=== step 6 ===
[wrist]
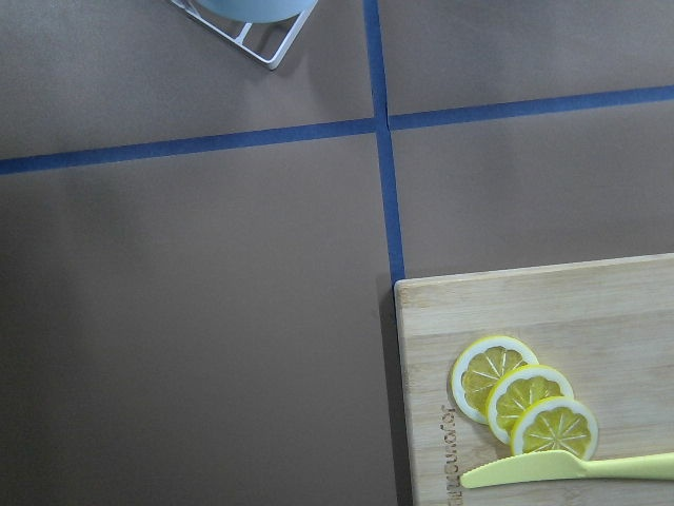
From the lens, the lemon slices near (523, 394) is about thirty-two centimetres away.
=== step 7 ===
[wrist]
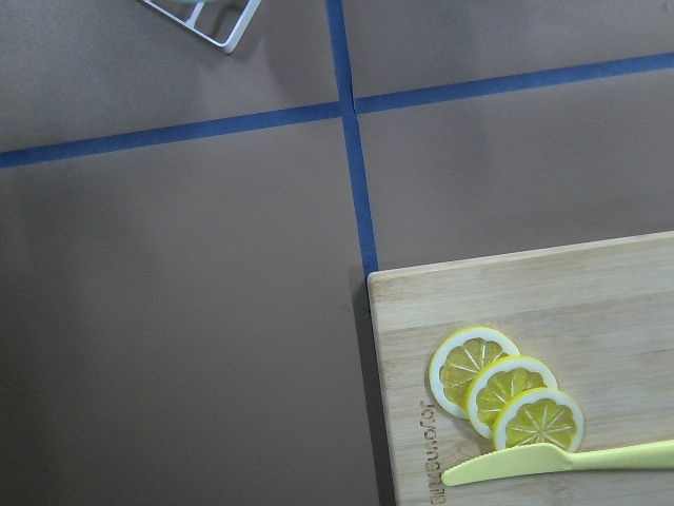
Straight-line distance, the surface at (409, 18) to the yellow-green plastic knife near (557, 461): twenty-nine centimetres.
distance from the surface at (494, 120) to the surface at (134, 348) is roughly twenty-eight centimetres
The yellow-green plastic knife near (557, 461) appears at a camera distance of thirty-one centimetres.
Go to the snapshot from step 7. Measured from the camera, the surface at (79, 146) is thirty-one centimetres away.
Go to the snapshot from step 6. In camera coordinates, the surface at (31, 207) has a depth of thirty-three centimetres.
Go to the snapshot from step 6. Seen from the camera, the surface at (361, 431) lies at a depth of thirty-four centimetres.
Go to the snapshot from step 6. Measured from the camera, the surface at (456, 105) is thirty-three centimetres away.
